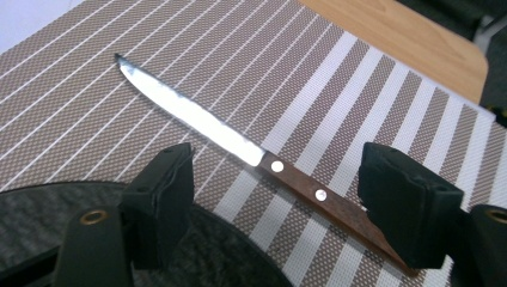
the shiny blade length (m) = 0.10
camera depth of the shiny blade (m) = 0.15
